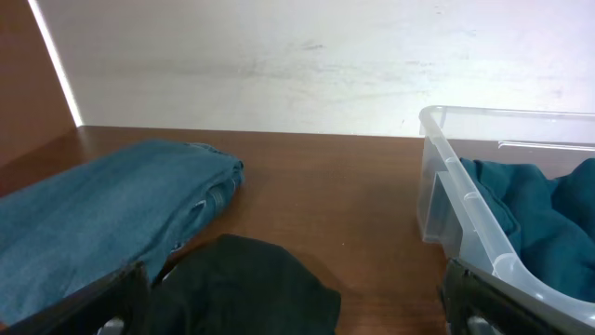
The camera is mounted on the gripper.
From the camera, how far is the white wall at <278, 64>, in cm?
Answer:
Maybe 57.0 centimeters.
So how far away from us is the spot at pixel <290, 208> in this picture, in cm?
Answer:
40.8 centimeters or so.
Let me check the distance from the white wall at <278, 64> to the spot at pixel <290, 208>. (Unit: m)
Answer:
Just about 0.300 meters.
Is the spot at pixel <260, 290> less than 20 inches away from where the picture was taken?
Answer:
Yes
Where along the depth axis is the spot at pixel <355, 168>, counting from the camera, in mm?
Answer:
I'd estimate 504 millimeters.
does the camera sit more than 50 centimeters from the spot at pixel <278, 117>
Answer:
Yes
